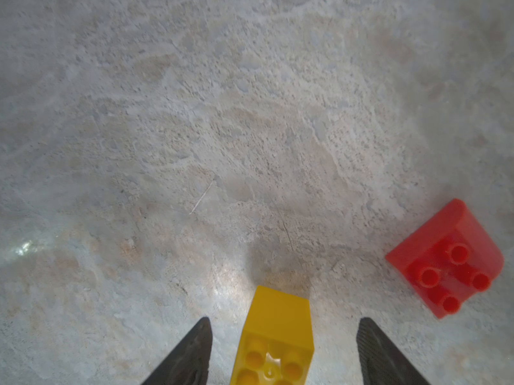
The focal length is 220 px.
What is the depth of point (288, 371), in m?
0.092
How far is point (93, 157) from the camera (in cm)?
12.3
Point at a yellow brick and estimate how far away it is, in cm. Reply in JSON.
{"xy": [276, 344], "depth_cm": 9.2}
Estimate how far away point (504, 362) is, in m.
0.127
